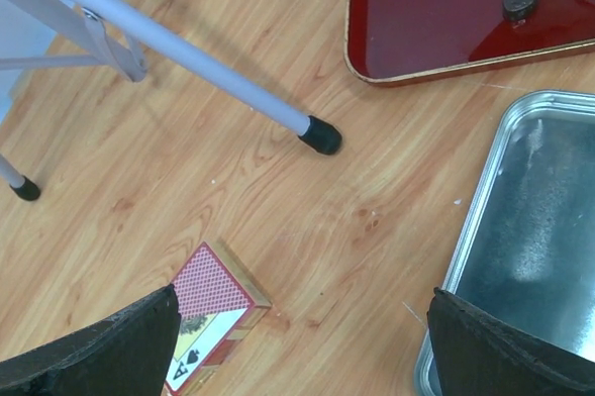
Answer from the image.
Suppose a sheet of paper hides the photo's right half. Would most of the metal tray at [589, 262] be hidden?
yes
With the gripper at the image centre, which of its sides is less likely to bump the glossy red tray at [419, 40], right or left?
left
